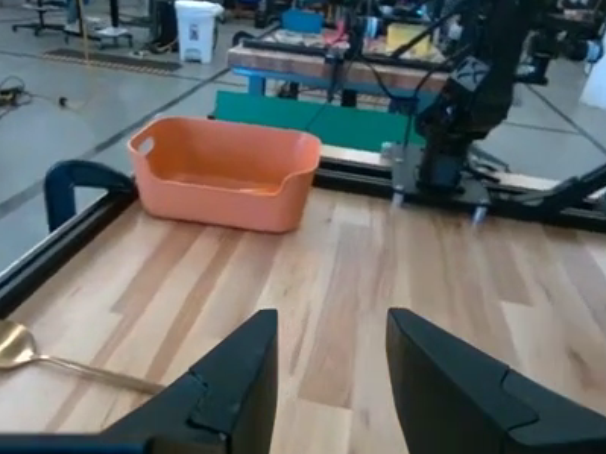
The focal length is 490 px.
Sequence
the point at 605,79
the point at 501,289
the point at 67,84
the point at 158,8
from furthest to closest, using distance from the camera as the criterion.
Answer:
the point at 158,8, the point at 605,79, the point at 67,84, the point at 501,289

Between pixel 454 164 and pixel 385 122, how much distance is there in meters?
0.947

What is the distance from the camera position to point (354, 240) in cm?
55.6

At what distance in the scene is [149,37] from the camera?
549.7 cm

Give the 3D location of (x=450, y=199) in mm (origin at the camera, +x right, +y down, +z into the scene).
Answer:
(190, -35, 642)

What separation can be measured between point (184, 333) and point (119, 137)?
10.649ft

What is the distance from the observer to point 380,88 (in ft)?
5.442

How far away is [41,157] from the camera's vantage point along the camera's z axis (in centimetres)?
292.7

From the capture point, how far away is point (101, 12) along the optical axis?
5627mm

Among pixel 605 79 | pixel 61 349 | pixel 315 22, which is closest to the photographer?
pixel 61 349

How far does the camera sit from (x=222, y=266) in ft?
1.571

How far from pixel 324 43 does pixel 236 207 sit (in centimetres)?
156.1

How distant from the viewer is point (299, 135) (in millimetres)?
616

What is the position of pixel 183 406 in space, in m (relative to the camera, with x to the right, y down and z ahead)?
(-0.015, 0.023, 0.061)

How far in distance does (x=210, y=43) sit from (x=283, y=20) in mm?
3199

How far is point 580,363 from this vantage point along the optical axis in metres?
0.408

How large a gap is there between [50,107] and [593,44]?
11.856 feet

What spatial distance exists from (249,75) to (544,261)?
1.377 meters

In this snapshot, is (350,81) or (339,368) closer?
(339,368)

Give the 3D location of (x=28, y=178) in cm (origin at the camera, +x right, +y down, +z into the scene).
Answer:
(-150.8, -26.6, 266.0)

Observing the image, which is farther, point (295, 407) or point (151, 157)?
point (151, 157)

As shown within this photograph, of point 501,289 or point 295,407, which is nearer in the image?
point 295,407

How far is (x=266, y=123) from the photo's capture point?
5.459 ft
